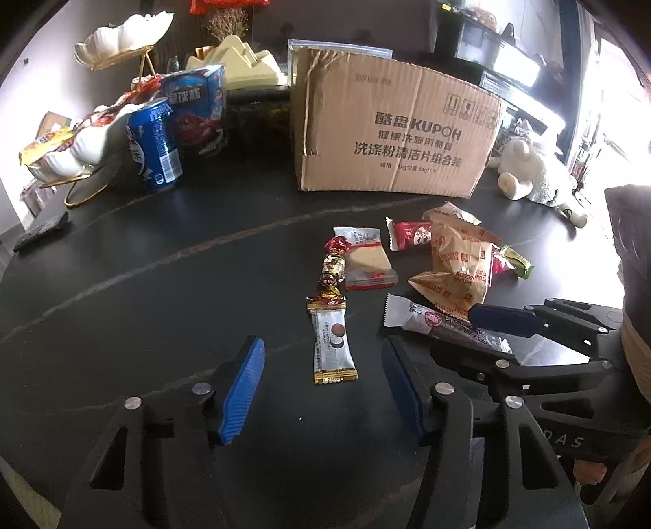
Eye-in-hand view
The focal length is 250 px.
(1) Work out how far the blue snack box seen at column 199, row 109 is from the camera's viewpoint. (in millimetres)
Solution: ~246 millimeters.
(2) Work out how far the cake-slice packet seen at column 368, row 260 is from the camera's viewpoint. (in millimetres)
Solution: ~195 millimeters.
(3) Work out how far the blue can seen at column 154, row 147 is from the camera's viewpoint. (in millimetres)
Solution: ~207 millimeters.
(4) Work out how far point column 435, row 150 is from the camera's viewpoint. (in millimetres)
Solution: ~226 millimeters.
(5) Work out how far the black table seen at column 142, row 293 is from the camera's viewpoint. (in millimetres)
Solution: ~169 millimeters.
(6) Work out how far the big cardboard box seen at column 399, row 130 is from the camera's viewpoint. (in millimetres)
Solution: ~204 millimeters.
